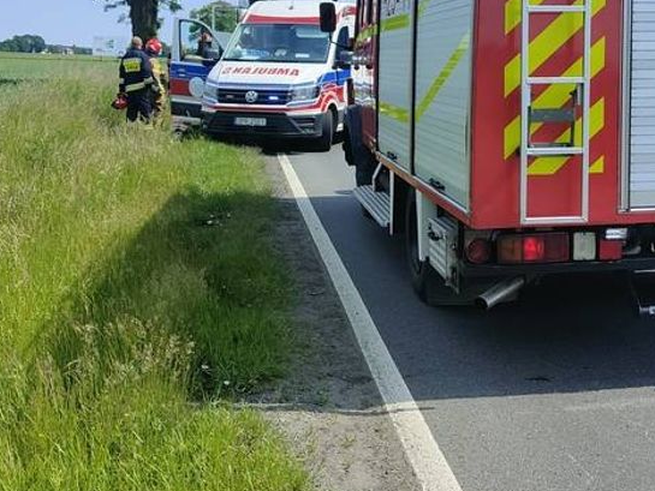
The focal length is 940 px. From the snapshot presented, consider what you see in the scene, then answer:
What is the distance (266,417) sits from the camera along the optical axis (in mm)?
4606

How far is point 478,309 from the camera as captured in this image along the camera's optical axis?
265 inches

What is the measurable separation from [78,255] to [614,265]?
12.8ft

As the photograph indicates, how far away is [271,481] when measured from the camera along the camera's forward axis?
3631mm

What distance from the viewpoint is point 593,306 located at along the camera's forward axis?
6586 millimetres

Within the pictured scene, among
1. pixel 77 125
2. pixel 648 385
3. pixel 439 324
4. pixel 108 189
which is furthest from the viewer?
pixel 77 125

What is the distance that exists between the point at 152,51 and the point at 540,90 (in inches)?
821

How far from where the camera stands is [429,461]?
419cm

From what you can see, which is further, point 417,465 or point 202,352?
point 202,352

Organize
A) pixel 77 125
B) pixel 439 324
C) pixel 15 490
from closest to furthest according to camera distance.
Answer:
pixel 15 490 < pixel 439 324 < pixel 77 125

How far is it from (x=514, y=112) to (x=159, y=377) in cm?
217

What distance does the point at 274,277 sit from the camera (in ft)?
23.1

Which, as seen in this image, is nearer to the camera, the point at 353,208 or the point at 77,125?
the point at 353,208

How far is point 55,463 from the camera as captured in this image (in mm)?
3649

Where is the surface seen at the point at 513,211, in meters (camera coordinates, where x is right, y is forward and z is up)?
(0.97, 4.84, 0.17)

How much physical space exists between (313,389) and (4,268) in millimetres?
2624

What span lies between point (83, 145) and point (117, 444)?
8.77m

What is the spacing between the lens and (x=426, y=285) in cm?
666

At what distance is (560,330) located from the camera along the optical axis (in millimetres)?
6083

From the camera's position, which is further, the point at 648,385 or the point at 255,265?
the point at 255,265

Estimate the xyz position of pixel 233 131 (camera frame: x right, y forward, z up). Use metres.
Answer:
(-1.66, 16.80, 2.04)

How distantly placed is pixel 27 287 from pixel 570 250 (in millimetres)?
3308

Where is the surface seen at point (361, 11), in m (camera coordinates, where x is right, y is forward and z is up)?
(0.37, 10.13, 2.57)
